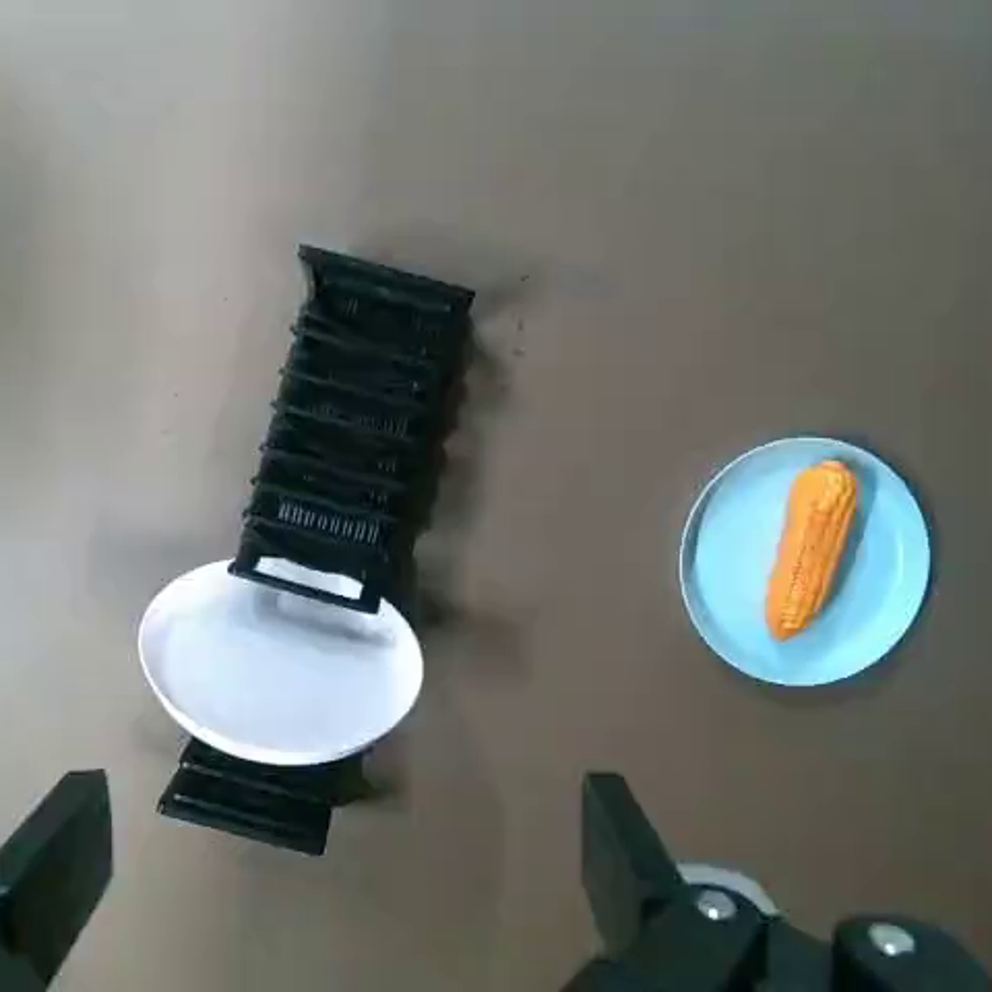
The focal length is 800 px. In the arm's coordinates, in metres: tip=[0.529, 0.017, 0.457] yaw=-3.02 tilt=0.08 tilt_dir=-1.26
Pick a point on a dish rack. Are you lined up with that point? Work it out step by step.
Dish rack: pixel (344, 486)
Spot straight below the gripper: (395, 553)
Error right in the picture: about -0.036 m
Error up in the picture: about 0.050 m
Picture right, in the arm's axes = (cos(yaw), sin(yaw)) = (cos(-3.02), sin(-3.02)) = (-0.993, -0.121)
Picture up, in the arm's axes = (-sin(yaw), cos(yaw)) = (0.121, -0.993)
Move = error right * picture right + error up * picture up = -0.036 * (-0.993, -0.121) + 0.050 * (0.121, -0.993) = (0.042, -0.045) m
Target = tip + move = (0.529, 0.017) + (0.042, -0.045) = (0.571, -0.028) m
Distance to move = sqrt(0.042^2 + (-0.045)^2) = 0.062 m
Lined up (within 0.02 m)? 0.062 >= 0.02, so no
